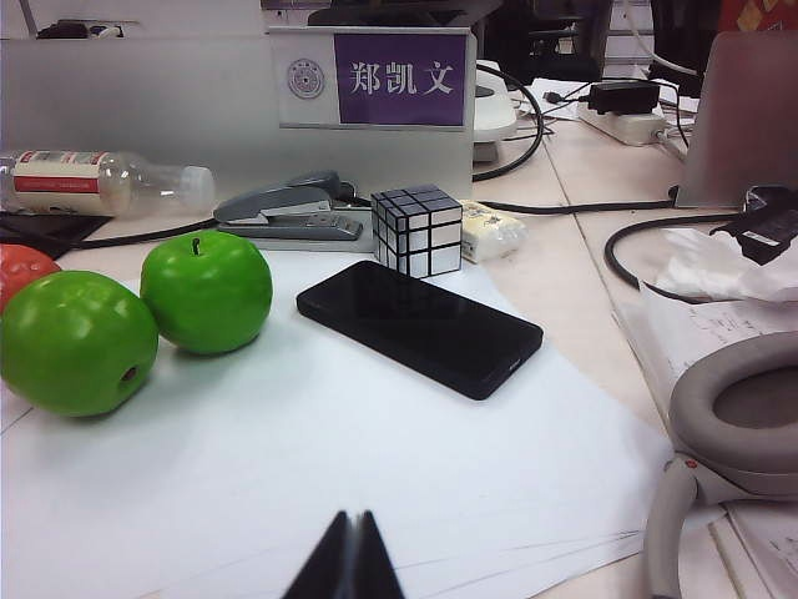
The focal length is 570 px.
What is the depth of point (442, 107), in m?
0.536
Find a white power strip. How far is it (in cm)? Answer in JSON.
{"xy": [636, 130], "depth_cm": 75.5}
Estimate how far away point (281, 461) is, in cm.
29.7
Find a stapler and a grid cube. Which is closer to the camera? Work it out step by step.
Stapler: pixel (294, 209), depth ≈ 51.6 cm
Grid cube: pixel (417, 221), depth ≈ 43.5 cm
Comparison: 43.5 < 51.6
Closer: grid cube
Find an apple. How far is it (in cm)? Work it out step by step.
Location: (206, 280)
Edges: (196, 232), (218, 352)
Size in the image = √((218 − 196)² + (352 − 232)²) = 122 px
Real size ≈ 7.8 cm
Distance from the camera = focal length × real size ÷ size in the image = 570 × 7.8 ÷ 122 = 36.4 cm
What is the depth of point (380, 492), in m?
0.278
